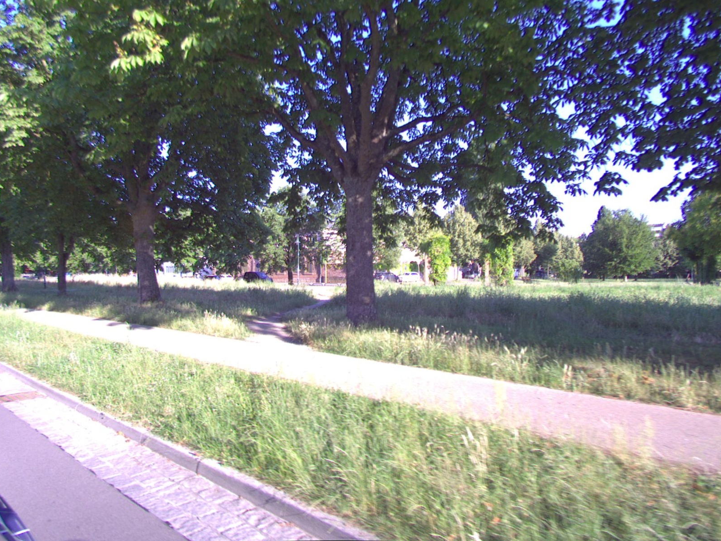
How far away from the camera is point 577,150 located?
10.1 metres

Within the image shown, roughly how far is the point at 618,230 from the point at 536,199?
228ft

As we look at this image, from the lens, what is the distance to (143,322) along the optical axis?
33.9 feet

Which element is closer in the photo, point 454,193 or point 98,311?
point 98,311

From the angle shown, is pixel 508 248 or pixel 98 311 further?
pixel 508 248

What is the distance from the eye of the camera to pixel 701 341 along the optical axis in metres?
6.37

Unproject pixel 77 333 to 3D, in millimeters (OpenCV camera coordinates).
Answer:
(-5626, 1215, 8691)

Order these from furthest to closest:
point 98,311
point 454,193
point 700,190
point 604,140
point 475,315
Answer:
point 700,190 > point 454,193 > point 98,311 > point 475,315 > point 604,140

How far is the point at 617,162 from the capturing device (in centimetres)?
868

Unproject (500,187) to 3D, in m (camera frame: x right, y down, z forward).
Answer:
(3.79, -2.20, 12.41)

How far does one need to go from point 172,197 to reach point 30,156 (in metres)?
4.77

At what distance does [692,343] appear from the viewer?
620cm

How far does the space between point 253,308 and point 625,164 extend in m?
9.23

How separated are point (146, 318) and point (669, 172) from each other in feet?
36.5

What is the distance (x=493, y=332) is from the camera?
7.25 m

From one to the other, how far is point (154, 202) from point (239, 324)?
9.20 meters

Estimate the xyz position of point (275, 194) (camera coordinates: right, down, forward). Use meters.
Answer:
(-2.60, -2.26, 13.53)

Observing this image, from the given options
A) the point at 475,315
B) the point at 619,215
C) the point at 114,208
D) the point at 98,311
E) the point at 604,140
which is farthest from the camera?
the point at 619,215

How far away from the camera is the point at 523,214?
38.4 feet

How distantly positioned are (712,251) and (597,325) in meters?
37.0

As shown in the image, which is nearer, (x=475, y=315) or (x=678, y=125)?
(x=678, y=125)

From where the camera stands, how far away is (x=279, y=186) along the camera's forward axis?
519 inches

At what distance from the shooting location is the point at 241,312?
36.2 ft
